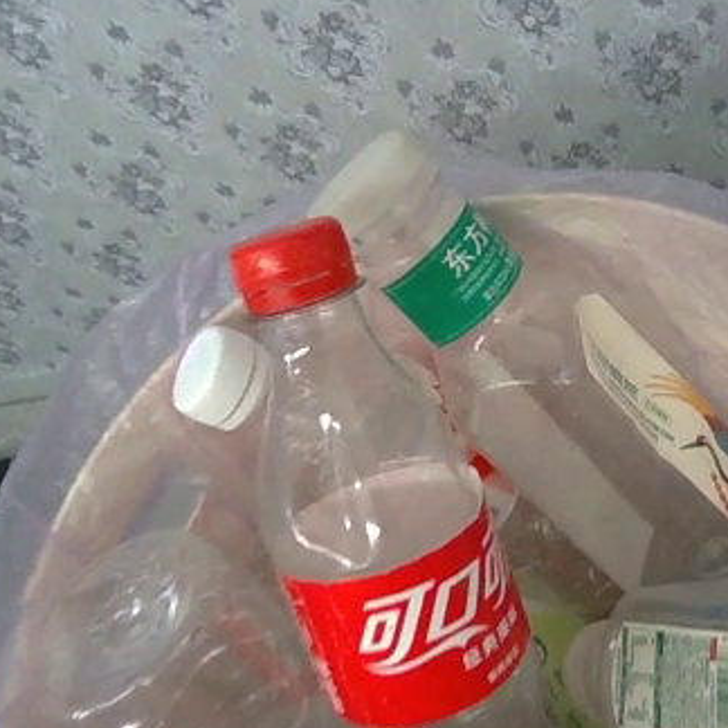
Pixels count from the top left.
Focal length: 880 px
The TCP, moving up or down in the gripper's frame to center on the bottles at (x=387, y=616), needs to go 3 in down.
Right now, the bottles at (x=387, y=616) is 5 in from the gripper tips.
